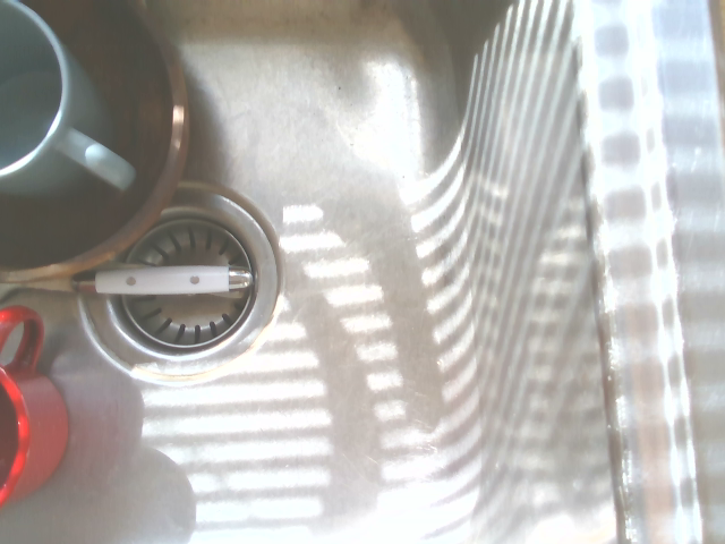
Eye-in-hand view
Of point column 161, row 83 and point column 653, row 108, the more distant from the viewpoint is point column 161, row 83.
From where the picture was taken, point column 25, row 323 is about 37.1 centimeters away.
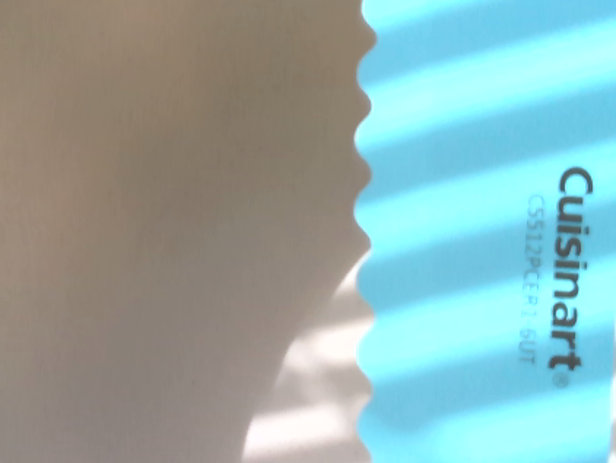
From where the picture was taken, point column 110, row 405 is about 22.9 centimeters away.
